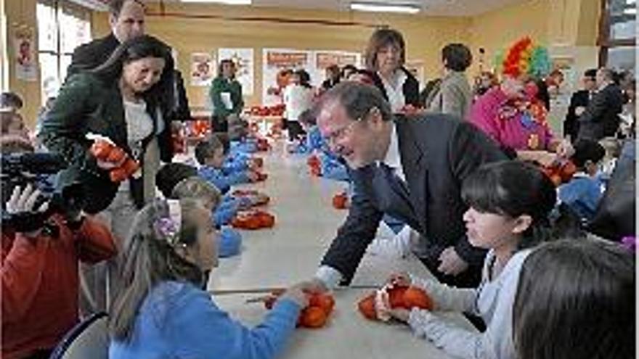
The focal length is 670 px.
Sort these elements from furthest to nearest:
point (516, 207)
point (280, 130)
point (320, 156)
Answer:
1. point (280, 130)
2. point (320, 156)
3. point (516, 207)

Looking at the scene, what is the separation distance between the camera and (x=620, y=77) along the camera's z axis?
6.39 meters

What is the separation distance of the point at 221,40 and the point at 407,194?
11.3 m

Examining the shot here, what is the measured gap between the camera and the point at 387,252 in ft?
7.02

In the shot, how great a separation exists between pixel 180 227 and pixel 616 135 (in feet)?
16.7

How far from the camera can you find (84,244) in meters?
2.03

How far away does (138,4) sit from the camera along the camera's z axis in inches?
120

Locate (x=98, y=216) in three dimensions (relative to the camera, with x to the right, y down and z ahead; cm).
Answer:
(-78, 13, 237)

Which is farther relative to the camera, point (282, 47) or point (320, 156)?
point (282, 47)

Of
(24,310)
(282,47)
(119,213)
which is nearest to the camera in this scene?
(24,310)

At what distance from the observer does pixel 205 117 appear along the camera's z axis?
917cm

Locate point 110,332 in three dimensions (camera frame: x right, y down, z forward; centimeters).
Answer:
(-42, 31, 135)

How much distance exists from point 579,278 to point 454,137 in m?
1.01

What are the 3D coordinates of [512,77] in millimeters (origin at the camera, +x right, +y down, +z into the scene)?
(979, -516, 3406)

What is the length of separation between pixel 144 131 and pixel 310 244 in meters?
0.82

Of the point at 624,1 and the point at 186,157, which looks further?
the point at 624,1

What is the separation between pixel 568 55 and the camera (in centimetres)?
794

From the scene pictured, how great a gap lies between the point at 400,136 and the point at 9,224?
107 centimetres

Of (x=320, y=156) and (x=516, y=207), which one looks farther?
(x=320, y=156)

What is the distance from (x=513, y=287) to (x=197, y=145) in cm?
291

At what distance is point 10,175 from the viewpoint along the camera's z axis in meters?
1.69

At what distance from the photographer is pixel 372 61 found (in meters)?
3.51

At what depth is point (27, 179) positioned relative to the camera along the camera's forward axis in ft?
5.59
